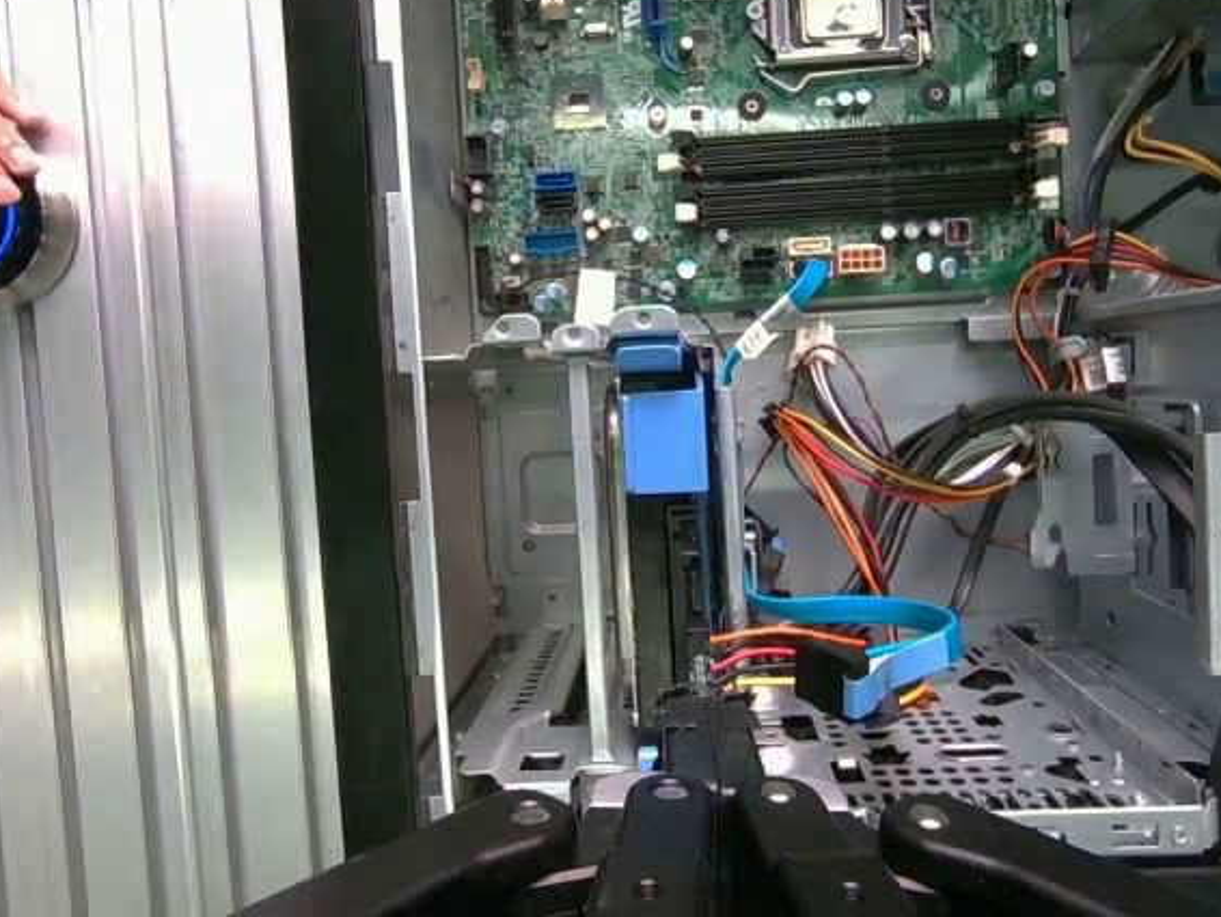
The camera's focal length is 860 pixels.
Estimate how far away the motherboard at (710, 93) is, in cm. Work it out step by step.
Physical size ≈ 24.9 cm
Endpoints: (465, 98), (1060, 88)
Size in the image = √((1060 - 465)² + (98 - 88)²) = 595 px
Depth = focal length · physical size / size in the image = 860 · 24.9 / 595 = 36.0 cm
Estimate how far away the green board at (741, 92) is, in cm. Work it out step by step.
Physical size ≈ 24.7 cm
Endpoints: (467, 99), (1058, 84)
Size in the image = √((1058 - 467)² + (99 - 84)²) = 591 px
Depth = focal length · physical size / size in the image = 860 · 24.7 / 591 = 35.9 cm
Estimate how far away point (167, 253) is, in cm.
39.1
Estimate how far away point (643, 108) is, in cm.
36.1
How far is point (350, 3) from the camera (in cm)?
20.5
